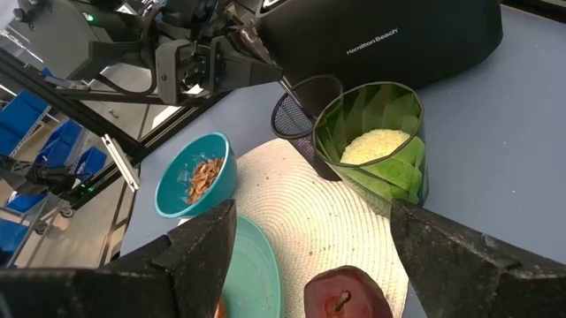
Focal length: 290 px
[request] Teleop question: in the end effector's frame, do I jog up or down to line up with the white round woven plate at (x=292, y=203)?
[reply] Down.
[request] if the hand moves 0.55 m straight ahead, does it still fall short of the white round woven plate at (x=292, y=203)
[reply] No.
